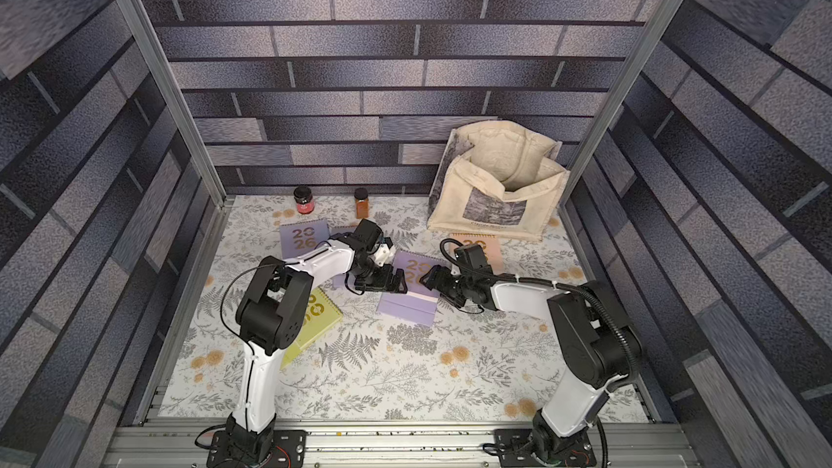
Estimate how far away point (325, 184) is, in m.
1.236
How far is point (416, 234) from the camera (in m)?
1.134
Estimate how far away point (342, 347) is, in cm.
90.1
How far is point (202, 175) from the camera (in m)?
1.168
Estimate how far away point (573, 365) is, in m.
0.522
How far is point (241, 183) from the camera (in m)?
1.234
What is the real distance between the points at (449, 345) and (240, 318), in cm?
54.9
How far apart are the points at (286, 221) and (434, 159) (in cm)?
52.7
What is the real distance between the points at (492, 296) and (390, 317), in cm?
33.1
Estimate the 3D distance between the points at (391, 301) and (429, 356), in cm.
17.4
